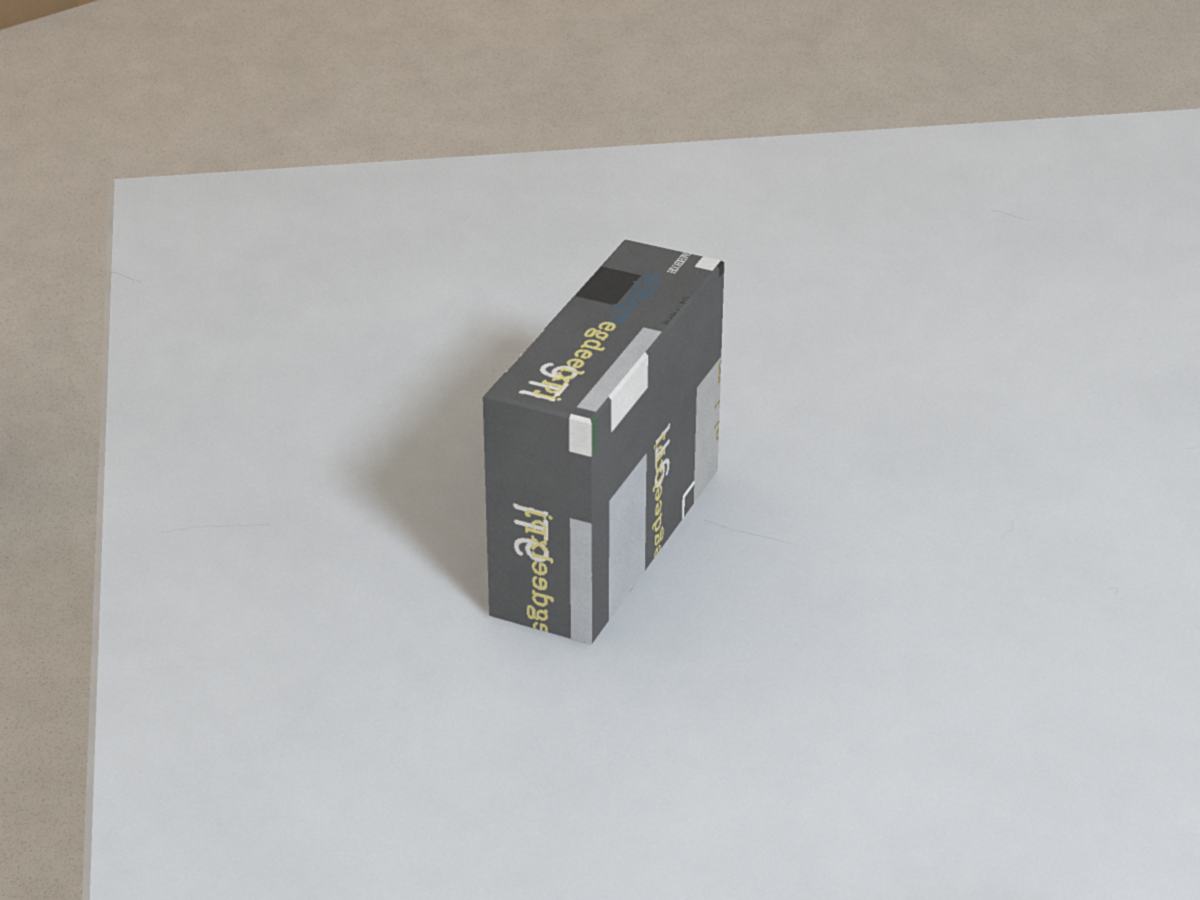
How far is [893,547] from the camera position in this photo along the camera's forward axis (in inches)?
26.29

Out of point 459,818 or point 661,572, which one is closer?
point 459,818

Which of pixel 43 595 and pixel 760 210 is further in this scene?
pixel 43 595

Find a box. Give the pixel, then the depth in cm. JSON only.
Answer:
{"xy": [602, 439], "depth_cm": 60.4}

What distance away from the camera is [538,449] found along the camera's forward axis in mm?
606

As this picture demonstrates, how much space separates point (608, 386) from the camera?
60.7 centimetres

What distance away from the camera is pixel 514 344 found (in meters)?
0.753

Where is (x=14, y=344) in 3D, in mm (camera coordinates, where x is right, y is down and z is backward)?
(-525, -95, -2247)

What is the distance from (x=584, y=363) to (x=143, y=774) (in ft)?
0.475

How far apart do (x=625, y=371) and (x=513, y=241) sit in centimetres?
20.2

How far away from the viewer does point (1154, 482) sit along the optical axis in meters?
0.693

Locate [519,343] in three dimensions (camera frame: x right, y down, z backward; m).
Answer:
(-0.024, -0.032, -0.754)

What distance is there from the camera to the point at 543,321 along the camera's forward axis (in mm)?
764

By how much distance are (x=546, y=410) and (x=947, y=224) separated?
0.259m

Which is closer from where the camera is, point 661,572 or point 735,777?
point 735,777

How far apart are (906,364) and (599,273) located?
0.430 ft

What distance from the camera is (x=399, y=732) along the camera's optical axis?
23.81 inches

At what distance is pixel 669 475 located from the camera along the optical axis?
2.158ft
